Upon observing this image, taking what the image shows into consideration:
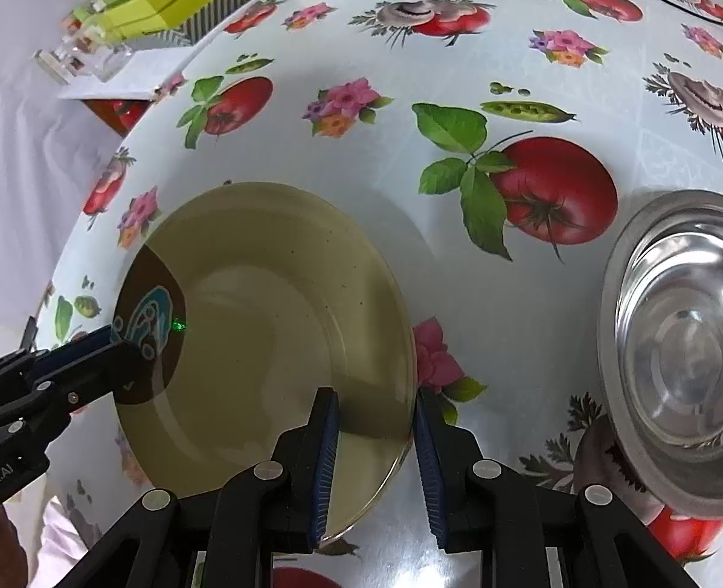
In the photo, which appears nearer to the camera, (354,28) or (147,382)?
(147,382)

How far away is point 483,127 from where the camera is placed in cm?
18.9

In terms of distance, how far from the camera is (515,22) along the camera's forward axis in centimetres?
21.7

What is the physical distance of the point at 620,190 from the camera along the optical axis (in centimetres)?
15.3

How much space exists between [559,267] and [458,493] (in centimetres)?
12.0

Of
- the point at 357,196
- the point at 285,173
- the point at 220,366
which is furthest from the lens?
the point at 285,173

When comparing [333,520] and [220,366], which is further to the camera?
[220,366]

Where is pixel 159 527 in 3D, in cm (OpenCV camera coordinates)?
(-4.1, 4.6, 5.5)

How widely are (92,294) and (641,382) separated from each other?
0.371 metres

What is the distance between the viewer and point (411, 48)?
0.231 metres

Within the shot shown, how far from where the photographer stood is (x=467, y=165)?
18.3 centimetres

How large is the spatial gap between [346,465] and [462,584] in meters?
0.080

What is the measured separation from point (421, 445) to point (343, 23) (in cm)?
33.5

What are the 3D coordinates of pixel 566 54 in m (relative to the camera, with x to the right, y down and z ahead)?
(0.143, -0.171, 0.193)

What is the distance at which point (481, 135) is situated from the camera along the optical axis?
0.187 meters

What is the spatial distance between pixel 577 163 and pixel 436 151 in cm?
7.8

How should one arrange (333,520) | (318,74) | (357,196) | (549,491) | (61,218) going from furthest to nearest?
1. (61,218)
2. (318,74)
3. (357,196)
4. (333,520)
5. (549,491)

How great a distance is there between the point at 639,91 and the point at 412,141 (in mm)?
165

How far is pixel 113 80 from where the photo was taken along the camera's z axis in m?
0.452

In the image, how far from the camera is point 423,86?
0.696ft

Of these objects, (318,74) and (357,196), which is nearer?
(357,196)

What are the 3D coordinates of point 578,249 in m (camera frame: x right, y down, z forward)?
(0.101, -0.021, 0.152)

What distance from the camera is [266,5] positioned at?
0.340 meters
